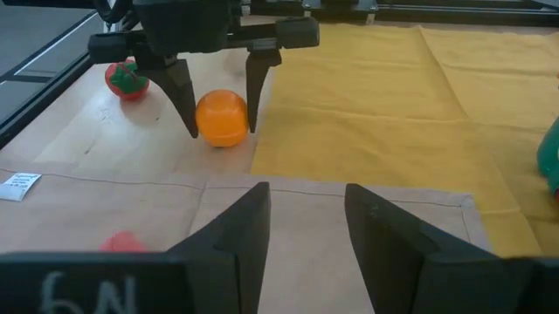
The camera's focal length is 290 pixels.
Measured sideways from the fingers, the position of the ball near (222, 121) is 6.1 cm left.
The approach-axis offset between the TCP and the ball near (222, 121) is 15.2 cm.
